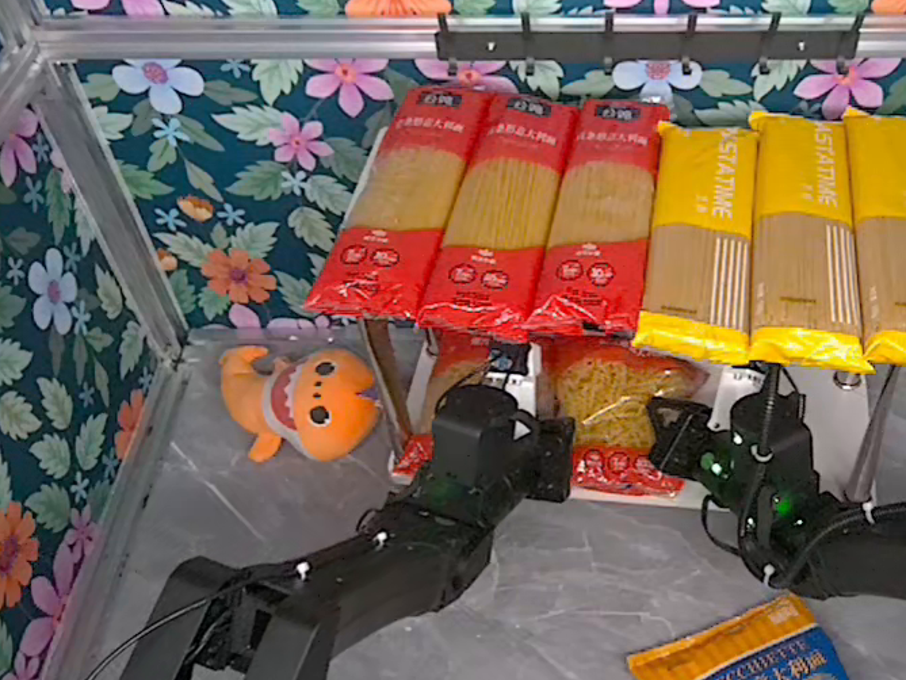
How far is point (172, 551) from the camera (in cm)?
104.8
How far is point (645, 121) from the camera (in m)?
0.889
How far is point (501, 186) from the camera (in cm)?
82.1
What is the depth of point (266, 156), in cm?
106.7
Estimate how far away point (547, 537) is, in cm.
105.2
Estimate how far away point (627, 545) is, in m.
1.045
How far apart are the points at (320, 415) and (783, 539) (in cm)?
52.2
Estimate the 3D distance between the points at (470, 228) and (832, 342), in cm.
29.8
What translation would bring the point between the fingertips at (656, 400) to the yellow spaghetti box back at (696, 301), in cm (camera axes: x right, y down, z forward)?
1.4, -6.7, -26.4
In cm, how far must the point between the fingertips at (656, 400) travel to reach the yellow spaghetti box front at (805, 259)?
27.9
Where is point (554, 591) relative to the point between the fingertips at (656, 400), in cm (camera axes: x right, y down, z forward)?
-10.3, 19.4, 0.2
